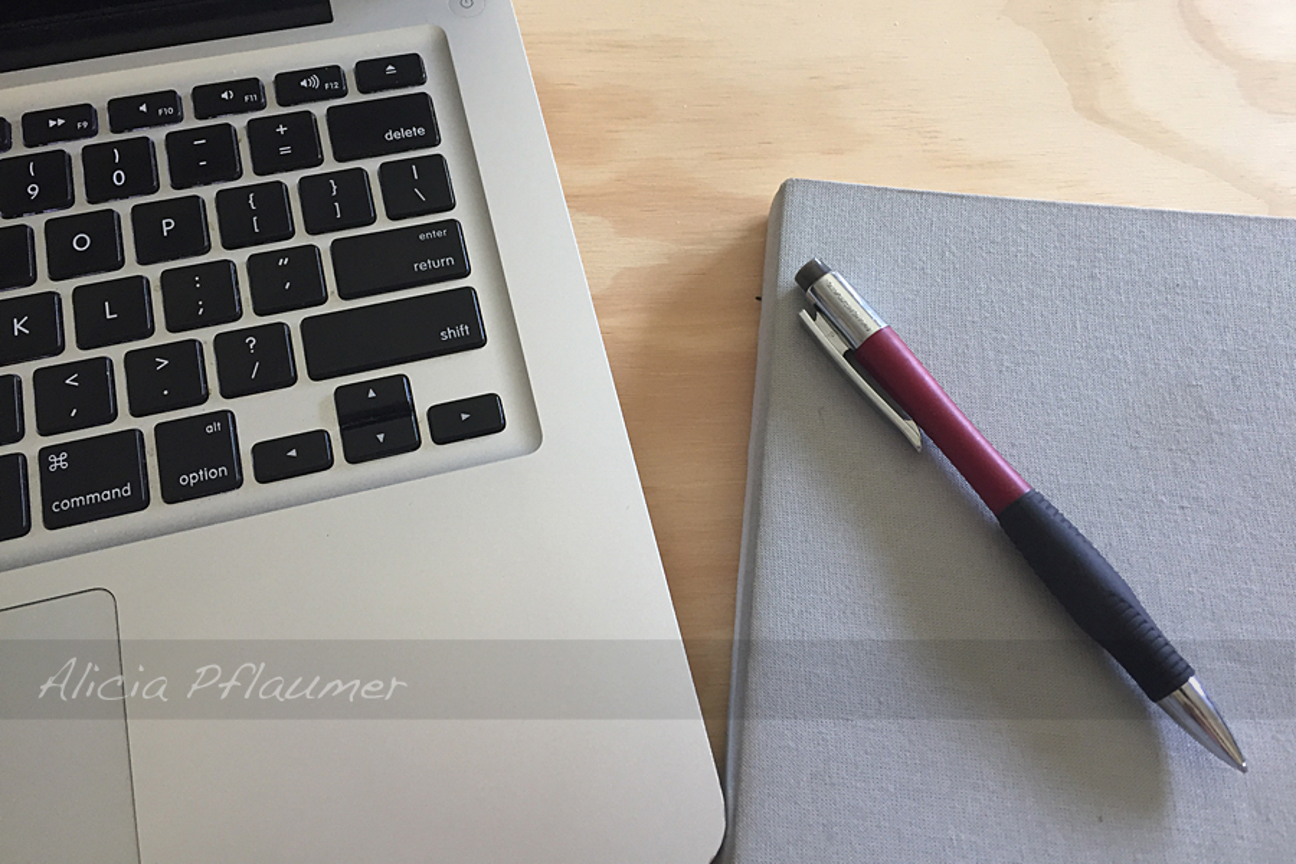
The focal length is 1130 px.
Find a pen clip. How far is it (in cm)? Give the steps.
Pixel: (860, 375)
Opposite edges: (802, 310), (922, 448)
Size in pixels = sqrt((922 - 802)**2 + (448 - 310)**2) = 183 px
Actual size ~ 4.1 cm
Distance = focal length * actual size / size in pixels = 1130 * 4.1 / 183 = 25.3 cm
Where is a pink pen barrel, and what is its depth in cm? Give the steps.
Pixel: (941, 419)
Opposite edges: (869, 337), (1013, 501)
Size in pixels = sqrt((1013 - 869)**2 + (501 - 337)**2) = 218 px
Actual size ~ 4.8 cm
Distance = focal length * actual size / size in pixels = 1130 * 4.8 / 218 = 24.9 cm
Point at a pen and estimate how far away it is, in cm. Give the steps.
Pixel: (1013, 504)
Opposite edges: (801, 271), (1246, 768)
Size in pixels = sqrt((1246 - 801)**2 + (768 - 271)**2) = 667 px
Actual size ~ 14.1 cm
Distance = focal length * actual size / size in pixels = 1130 * 14.1 / 667 = 23.9 cm
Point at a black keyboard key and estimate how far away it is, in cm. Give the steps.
Pixel: (392, 333)
Opposite edges: (304, 350), (480, 316)
Size in pixels = sqrt((480 - 304)**2 + (350 - 316)**2) = 179 px
Actual size ~ 3.8 cm
Distance = focal length * actual size / size in pixels = 1130 * 3.8 / 179 = 24.0 cm
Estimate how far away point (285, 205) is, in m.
0.246
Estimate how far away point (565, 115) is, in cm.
29.5
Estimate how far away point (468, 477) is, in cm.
23.4
